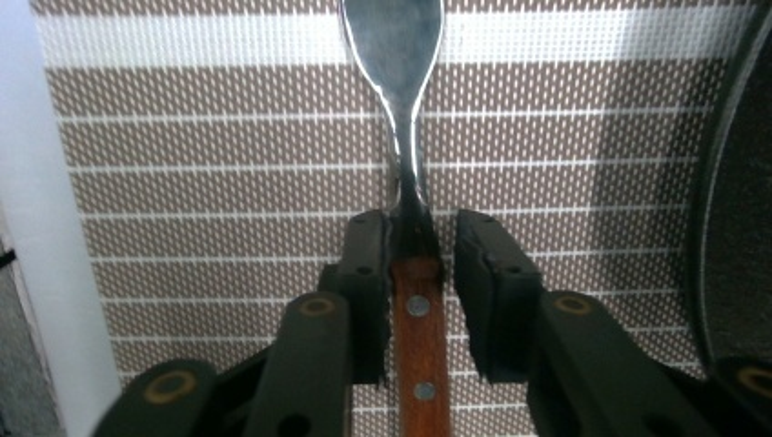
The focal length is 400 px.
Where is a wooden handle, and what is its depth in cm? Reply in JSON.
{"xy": [416, 272], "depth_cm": 8.8}
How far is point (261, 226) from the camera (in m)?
0.11
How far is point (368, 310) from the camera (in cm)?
7.1
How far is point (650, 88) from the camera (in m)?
0.10
